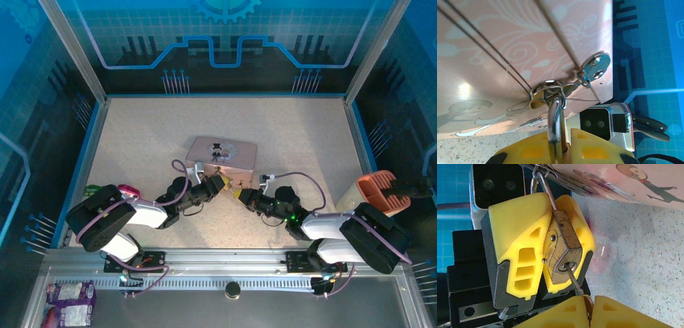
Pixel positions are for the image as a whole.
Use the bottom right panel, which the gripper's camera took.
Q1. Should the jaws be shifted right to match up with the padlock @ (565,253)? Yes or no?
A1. No.

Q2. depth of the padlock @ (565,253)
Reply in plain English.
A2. Depth: 10.2 cm.

